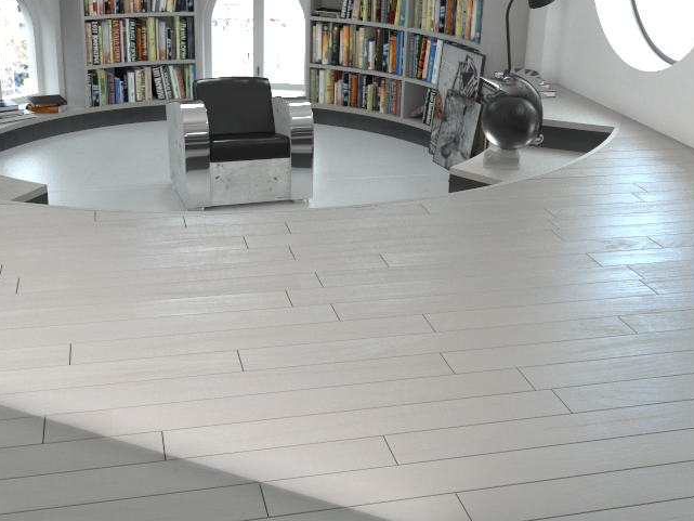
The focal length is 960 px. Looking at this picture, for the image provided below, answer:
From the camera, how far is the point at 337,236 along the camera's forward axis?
147 inches

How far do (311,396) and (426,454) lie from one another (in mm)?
388

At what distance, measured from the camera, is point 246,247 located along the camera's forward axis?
360cm

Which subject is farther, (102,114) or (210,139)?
(102,114)

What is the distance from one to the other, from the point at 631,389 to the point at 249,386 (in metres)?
1.06

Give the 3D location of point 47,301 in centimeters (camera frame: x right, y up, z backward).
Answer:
(-96, -13, -311)

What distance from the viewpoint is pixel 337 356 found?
282 centimetres

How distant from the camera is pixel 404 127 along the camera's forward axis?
25.2 ft

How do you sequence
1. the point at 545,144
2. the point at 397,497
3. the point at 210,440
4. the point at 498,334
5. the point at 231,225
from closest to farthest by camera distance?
1. the point at 397,497
2. the point at 210,440
3. the point at 498,334
4. the point at 231,225
5. the point at 545,144

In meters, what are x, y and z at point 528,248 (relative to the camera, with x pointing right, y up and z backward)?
(0.70, 0.05, -3.67)

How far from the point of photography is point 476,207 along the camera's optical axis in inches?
162

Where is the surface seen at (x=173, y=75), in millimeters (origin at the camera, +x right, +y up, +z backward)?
(-1451, 1551, -7988)

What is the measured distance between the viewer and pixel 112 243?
3597 millimetres

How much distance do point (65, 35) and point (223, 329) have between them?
17.8 feet

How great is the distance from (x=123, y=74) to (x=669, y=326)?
5.80m

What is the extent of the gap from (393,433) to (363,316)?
0.68m

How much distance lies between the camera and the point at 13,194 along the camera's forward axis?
460cm

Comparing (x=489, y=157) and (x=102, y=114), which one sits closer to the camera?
(x=489, y=157)

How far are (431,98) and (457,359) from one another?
15.9 ft

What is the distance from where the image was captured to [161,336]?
2.91 metres

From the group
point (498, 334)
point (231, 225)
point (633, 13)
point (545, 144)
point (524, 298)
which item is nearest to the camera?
point (498, 334)

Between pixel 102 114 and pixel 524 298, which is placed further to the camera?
pixel 102 114

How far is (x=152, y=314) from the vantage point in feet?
9.99
